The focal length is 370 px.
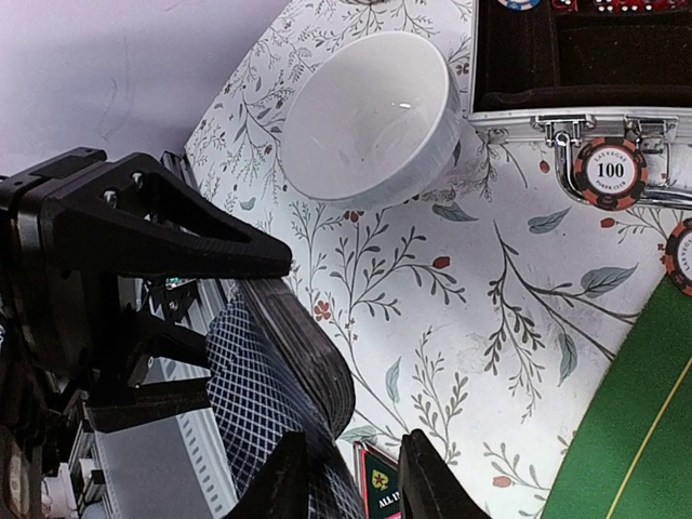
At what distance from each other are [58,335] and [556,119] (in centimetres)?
23.1

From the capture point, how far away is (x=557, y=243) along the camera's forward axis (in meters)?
0.17

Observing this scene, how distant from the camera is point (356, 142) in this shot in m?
0.25

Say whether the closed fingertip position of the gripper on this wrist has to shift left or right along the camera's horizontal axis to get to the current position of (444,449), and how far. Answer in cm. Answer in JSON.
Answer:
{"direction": "right", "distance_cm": 5.4}

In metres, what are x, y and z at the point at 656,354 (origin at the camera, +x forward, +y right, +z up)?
(0.129, 0.147, -0.046)

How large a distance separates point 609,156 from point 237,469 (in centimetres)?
21.1

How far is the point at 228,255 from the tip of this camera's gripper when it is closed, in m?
0.07

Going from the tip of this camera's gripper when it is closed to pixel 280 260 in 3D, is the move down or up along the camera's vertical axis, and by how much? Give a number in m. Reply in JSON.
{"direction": "up", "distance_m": 0.051}

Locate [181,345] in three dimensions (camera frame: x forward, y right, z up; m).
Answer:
(0.155, -0.077, -0.041)

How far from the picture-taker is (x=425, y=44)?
17.8 cm

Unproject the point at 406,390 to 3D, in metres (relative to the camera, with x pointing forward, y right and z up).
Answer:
(0.211, 0.035, -0.081)

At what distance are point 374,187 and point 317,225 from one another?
116 mm

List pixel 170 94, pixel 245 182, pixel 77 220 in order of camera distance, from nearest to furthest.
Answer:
1. pixel 77 220
2. pixel 245 182
3. pixel 170 94

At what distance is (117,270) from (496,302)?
0.18 metres

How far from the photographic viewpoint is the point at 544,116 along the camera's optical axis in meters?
0.16

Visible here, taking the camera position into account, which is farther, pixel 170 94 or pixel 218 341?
pixel 170 94

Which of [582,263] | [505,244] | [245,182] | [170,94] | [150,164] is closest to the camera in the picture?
[150,164]

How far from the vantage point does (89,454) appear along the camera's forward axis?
58.5 cm

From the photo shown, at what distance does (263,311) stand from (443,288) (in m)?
0.14

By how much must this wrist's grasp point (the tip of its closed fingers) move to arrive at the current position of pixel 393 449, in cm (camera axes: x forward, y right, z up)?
(11.2, 2.6, -6.6)

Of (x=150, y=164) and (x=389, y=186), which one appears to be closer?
(x=150, y=164)

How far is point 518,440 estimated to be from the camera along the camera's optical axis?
163 mm

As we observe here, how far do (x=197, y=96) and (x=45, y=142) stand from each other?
26.7cm

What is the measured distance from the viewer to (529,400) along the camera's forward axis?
166 millimetres

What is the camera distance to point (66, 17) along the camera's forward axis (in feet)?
1.08

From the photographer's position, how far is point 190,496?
1.046ft
